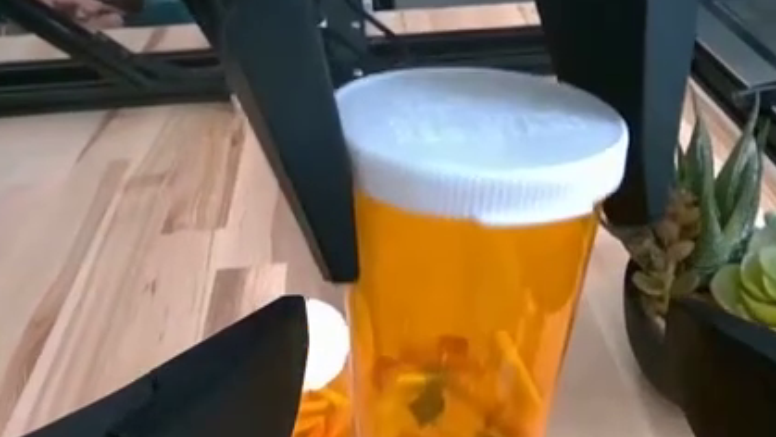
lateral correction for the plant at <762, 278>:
right
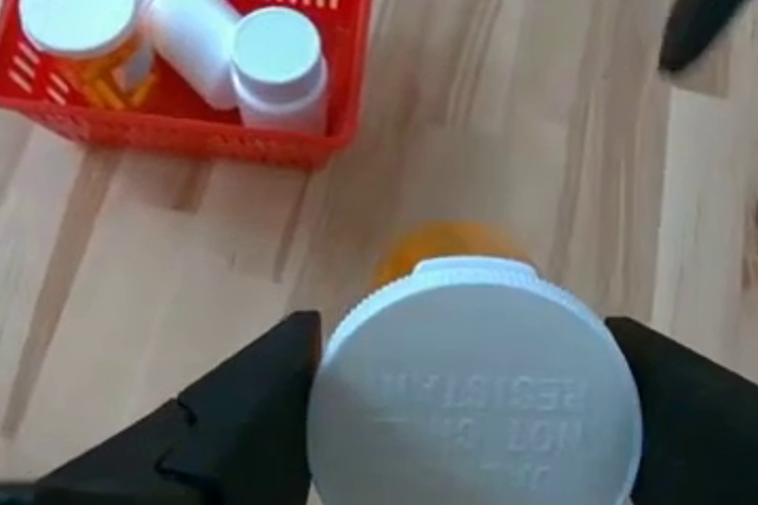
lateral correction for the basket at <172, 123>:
left
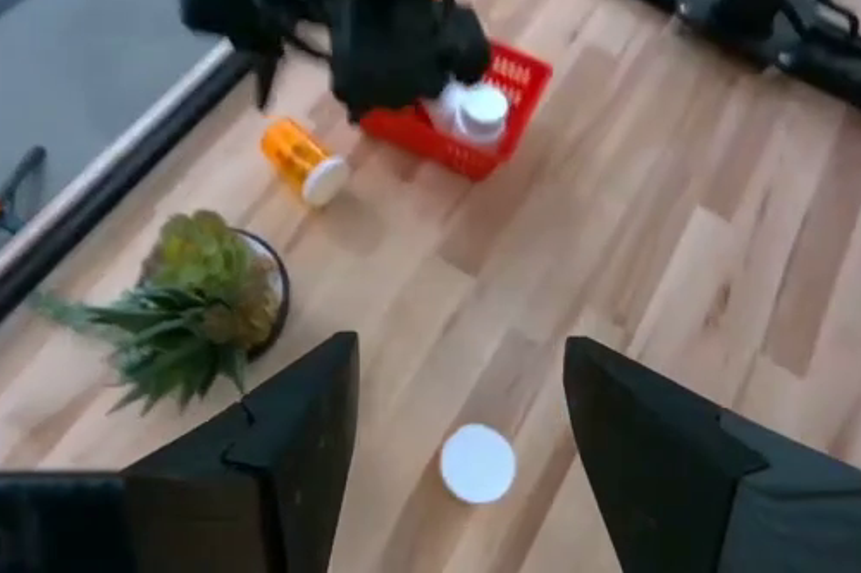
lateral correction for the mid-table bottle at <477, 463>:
right
